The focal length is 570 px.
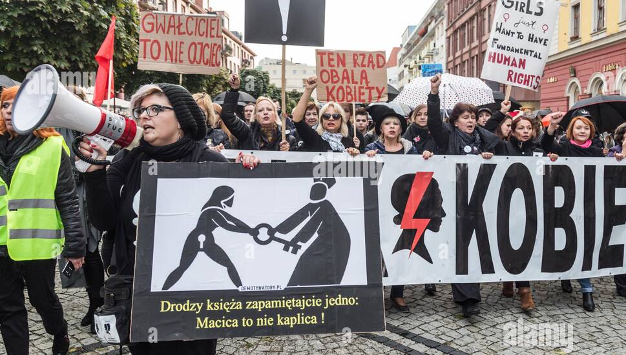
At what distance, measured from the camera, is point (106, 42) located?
5021mm

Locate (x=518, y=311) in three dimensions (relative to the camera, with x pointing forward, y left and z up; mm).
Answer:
(4905, -1818, -1186)

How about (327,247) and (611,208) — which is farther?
(611,208)

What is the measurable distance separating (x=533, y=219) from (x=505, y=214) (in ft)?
0.88

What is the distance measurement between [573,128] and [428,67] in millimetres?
4153

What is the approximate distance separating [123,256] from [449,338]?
2.66m

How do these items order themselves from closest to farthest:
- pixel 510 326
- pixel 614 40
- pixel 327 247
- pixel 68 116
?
pixel 68 116 < pixel 327 247 < pixel 510 326 < pixel 614 40

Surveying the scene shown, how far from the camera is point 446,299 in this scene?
538 cm

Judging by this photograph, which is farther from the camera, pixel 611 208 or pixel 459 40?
pixel 459 40

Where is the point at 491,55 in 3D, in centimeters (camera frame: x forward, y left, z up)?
(614, -195, 133)

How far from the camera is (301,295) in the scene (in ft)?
8.09

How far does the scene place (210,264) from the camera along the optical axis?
8.09 feet

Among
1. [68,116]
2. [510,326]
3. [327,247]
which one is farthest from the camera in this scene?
[510,326]

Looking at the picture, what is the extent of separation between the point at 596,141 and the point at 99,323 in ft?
17.1

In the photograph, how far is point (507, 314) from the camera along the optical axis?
15.8ft

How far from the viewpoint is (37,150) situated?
3.50m

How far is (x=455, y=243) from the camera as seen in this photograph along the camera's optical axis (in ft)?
15.8

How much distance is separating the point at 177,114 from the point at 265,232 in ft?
2.08

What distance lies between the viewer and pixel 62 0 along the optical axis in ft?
37.0

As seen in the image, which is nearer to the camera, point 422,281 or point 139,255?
point 139,255

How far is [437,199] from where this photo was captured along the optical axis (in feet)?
15.9

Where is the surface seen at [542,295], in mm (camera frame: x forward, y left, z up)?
(5416, -2244, -1153)

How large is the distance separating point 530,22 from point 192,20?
3.79m
